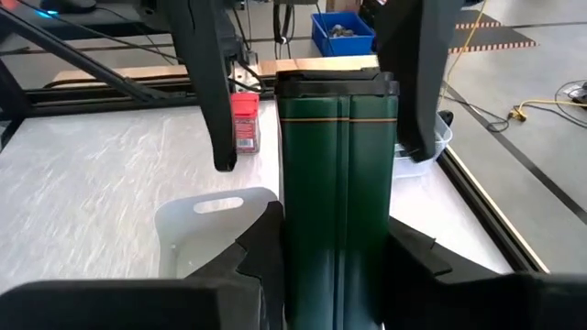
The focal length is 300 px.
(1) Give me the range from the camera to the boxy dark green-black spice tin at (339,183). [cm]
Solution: 7.8 cm
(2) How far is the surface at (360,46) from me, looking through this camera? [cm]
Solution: 248.8 cm
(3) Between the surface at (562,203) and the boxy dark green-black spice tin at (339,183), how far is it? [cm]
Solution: 204.9 cm
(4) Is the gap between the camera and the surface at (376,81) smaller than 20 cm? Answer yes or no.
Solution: yes
